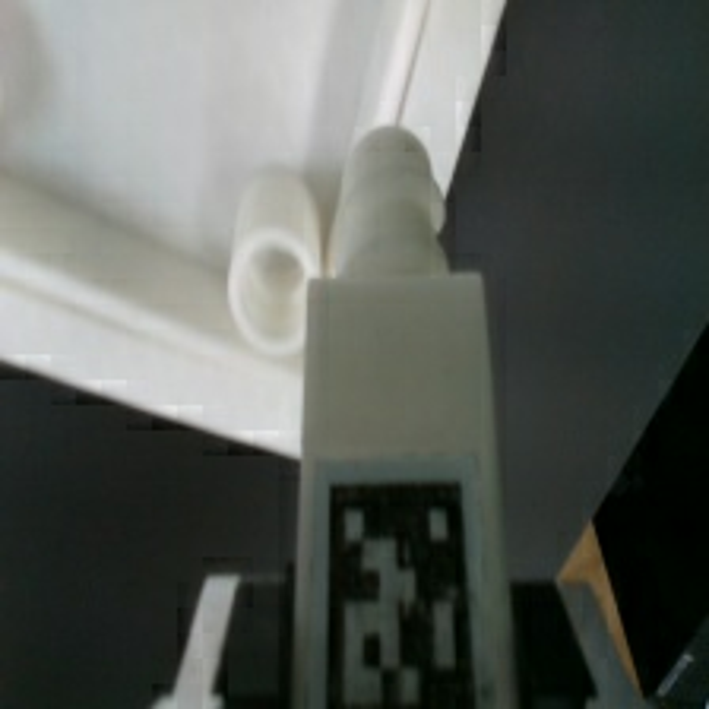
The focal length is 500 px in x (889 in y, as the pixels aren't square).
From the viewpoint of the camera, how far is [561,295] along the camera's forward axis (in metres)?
0.223

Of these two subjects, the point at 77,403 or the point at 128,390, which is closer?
the point at 128,390

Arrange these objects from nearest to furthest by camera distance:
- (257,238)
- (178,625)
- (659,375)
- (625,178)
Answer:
(257,238)
(625,178)
(659,375)
(178,625)

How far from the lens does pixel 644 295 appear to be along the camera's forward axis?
22.6cm

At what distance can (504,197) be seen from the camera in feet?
0.665

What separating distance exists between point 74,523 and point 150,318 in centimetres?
11.5

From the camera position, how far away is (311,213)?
0.190 m

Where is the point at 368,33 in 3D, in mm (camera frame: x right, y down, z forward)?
(3, -61, 173)

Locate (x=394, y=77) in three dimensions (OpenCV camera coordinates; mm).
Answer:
(10, -46, 151)

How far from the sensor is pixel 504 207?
204 mm

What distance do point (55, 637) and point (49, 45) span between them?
20.9 centimetres

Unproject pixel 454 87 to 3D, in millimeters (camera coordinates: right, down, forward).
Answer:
(29, -45, 154)

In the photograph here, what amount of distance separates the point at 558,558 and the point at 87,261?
0.258 m

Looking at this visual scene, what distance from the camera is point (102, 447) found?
0.238 m

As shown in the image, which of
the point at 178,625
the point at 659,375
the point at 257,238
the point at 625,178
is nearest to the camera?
the point at 257,238

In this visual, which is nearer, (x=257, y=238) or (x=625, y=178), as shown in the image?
(x=257, y=238)

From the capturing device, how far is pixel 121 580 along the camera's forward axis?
0.903ft

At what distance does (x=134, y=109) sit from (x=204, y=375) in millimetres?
59

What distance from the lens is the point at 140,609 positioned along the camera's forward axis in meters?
0.286

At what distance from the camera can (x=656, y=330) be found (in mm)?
234

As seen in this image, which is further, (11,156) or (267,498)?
(267,498)

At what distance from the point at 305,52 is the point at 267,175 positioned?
31 millimetres

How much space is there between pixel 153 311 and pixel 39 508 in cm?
11.8
